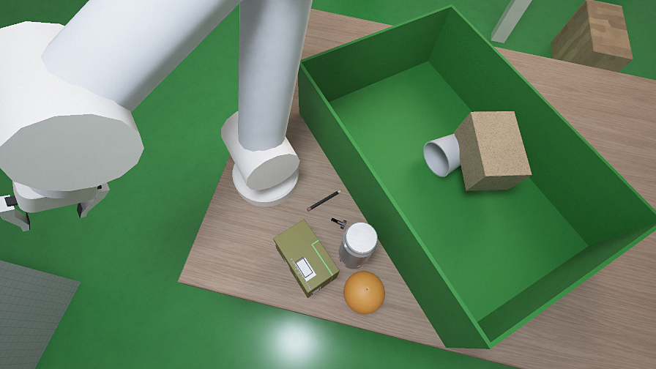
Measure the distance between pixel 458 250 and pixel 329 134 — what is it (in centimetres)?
36.3

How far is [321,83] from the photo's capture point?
777mm

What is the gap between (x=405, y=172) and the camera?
78.3 centimetres

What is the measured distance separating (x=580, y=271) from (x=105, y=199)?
1.646 meters

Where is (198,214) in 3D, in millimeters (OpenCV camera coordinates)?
(-554, 127, 1455)

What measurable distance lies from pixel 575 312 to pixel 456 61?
0.608 meters

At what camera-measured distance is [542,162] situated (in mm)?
742

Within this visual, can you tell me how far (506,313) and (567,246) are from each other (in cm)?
26.5

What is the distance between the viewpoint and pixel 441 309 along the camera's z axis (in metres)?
0.575

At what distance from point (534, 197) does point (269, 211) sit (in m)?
0.598

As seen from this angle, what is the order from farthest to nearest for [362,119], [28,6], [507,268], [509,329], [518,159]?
[28,6] → [362,119] → [507,268] → [518,159] → [509,329]

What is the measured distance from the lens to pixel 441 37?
85.1cm

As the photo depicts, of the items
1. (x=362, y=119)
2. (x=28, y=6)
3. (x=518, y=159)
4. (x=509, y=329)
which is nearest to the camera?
(x=509, y=329)

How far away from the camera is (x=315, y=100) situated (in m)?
0.688

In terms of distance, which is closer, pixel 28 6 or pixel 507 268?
pixel 507 268

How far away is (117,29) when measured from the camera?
282 mm

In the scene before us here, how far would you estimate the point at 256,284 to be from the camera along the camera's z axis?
2.175ft

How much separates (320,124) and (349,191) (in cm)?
16.0

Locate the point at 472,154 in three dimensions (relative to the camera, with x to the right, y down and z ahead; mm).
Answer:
(285, -60, 669)

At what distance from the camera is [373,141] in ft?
2.668

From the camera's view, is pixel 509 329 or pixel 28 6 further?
pixel 28 6

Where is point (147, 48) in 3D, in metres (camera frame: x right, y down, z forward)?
(-0.157, -0.118, 0.296)
